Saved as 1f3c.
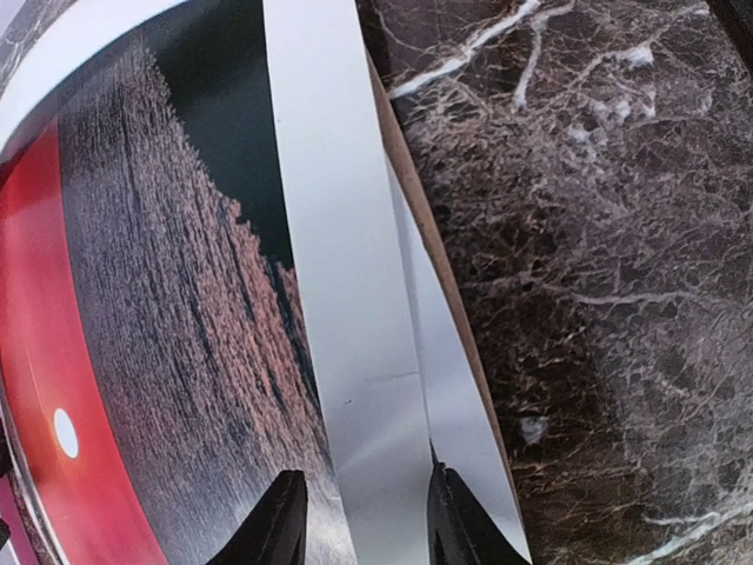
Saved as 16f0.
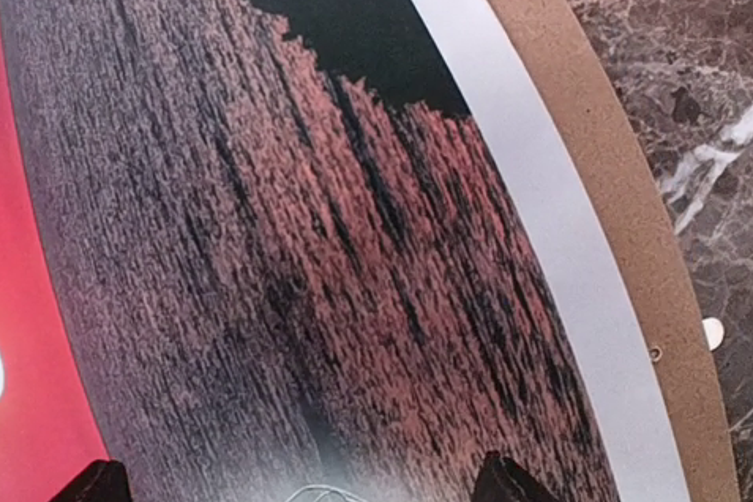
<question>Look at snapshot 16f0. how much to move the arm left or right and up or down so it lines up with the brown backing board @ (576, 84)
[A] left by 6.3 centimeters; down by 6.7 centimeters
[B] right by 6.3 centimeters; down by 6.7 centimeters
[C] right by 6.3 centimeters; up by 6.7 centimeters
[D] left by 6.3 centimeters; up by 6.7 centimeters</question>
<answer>[C] right by 6.3 centimeters; up by 6.7 centimeters</answer>
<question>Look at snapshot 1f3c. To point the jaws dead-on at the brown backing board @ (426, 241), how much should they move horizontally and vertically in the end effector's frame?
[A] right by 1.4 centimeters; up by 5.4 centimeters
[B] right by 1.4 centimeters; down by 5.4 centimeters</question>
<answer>[A] right by 1.4 centimeters; up by 5.4 centimeters</answer>
